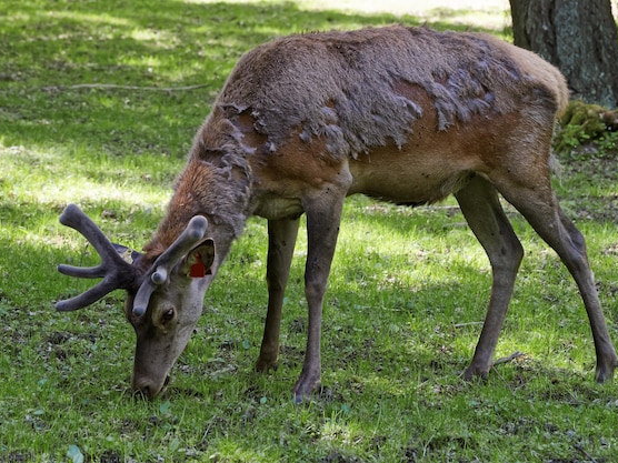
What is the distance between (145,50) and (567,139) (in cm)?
1096

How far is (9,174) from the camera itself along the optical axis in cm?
2039

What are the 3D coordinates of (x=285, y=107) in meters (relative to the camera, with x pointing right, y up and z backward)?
(-0.14, 0.71, -11.80)

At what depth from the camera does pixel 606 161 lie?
72.5ft

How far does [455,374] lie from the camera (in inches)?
506

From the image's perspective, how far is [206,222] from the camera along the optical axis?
1082cm

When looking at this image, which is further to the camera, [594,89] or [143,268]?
[594,89]

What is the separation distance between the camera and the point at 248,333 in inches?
555

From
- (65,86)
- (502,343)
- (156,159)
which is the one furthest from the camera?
(65,86)

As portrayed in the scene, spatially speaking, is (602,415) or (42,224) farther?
(42,224)

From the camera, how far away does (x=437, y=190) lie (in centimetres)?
1279

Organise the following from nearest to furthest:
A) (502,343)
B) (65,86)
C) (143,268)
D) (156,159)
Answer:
(143,268)
(502,343)
(156,159)
(65,86)

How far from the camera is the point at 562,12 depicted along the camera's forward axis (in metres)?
22.7

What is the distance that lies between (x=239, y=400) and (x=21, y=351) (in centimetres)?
181

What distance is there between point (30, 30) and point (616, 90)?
1281 centimetres

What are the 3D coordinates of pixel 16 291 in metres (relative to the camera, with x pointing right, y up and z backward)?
(-2.10, -0.43, -14.89)

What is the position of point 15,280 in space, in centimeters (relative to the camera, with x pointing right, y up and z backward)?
(-216, -36, -1531)

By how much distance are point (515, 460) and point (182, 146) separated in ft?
45.1

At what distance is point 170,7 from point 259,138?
25.7 meters

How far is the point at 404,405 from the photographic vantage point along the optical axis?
11.6m

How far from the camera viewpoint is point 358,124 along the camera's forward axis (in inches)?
476

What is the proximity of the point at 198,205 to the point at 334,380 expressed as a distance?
4.93ft

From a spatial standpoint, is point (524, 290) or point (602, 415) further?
point (524, 290)
